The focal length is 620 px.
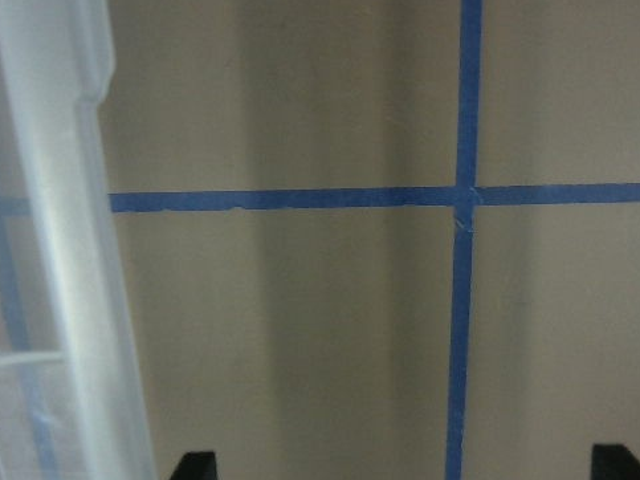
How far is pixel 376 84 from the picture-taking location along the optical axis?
0.29 metres

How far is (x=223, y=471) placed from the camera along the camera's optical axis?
37.0 cm

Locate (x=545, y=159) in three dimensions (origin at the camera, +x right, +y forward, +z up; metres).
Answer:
(0.112, 0.302, 0.040)

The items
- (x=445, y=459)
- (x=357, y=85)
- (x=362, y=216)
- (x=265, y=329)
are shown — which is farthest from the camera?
(x=445, y=459)

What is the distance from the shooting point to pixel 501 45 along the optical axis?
285mm

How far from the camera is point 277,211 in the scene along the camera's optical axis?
31.6 centimetres

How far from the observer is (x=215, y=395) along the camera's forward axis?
0.35 metres

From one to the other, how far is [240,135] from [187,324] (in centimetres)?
10.7

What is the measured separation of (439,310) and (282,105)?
136 mm

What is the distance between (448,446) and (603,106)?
0.21 meters

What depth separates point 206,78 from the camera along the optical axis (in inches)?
11.61

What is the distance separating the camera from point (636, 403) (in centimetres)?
34.7

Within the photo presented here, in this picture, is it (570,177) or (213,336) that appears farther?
(213,336)

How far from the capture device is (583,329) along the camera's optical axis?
332 millimetres

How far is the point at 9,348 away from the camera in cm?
34.5

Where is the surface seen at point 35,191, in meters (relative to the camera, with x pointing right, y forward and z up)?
(-0.142, 0.316, 0.024)

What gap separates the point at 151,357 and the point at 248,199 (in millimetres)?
107

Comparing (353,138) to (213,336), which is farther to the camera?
(213,336)

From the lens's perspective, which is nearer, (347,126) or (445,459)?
(347,126)

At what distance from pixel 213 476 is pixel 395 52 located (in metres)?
0.21

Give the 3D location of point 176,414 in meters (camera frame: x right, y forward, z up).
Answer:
(-0.081, 0.357, -0.099)

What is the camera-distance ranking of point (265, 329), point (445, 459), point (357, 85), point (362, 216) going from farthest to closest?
point (445, 459), point (265, 329), point (362, 216), point (357, 85)
